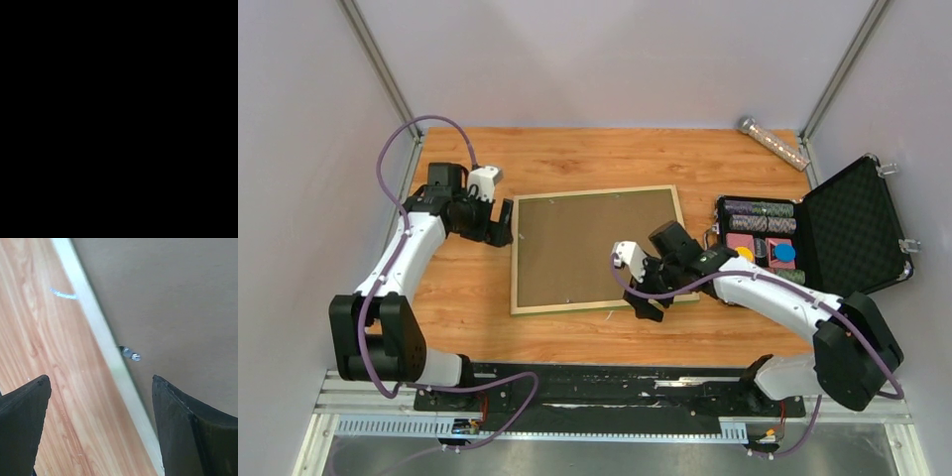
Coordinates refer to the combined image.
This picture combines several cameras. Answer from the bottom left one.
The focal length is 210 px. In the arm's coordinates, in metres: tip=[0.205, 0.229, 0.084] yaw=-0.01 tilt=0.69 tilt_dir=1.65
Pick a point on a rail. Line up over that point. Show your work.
Rail: pixel (97, 322)
Spot straight below the gripper: (106, 362)
Offset right in the picture: about -0.007 m
Offset up in the picture: about 0.039 m
Picture right, in the arm's axes = (cos(yaw), sin(yaw)) = (cos(-0.01), sin(-0.01)) = (1.000, -0.010)
Picture up, in the arm's axes = (-sin(yaw), cos(yaw)) = (0.010, 1.000)
Move = offset right * picture right + offset up * picture up = -0.007 * (1.000, -0.010) + 0.039 * (0.010, 1.000) = (-0.007, 0.039) m
Target = tip + move = (0.205, 0.229) + (-0.007, 0.039) = (0.198, 0.268) m
Distance to move = sqrt((-0.007)^2 + 0.039^2) = 0.040 m
Lined up already (within 0.02 m)? 0.040 >= 0.02, so no
